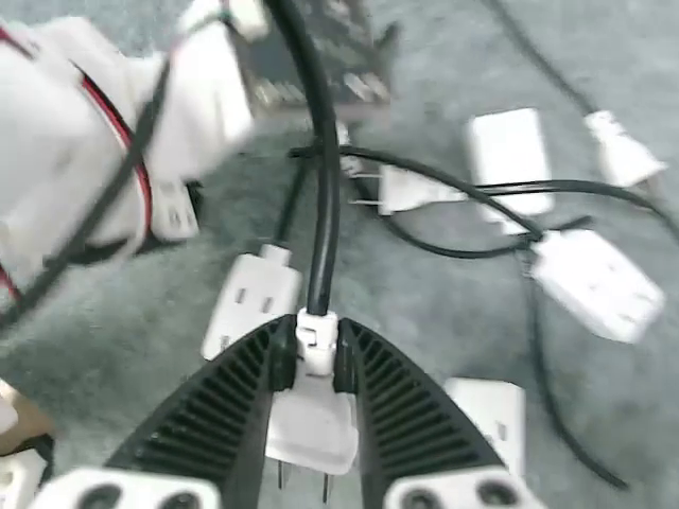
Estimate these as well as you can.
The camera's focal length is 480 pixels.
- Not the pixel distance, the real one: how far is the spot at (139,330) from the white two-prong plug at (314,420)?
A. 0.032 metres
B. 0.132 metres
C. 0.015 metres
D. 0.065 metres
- B
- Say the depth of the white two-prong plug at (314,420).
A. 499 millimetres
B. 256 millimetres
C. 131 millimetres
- C
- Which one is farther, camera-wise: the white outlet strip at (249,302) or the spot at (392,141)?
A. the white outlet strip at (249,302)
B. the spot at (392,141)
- B
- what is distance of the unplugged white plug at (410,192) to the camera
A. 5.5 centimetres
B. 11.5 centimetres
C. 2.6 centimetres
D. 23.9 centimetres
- D
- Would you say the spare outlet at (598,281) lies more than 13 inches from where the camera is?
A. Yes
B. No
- B
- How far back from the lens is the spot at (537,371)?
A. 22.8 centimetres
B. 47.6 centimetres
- A
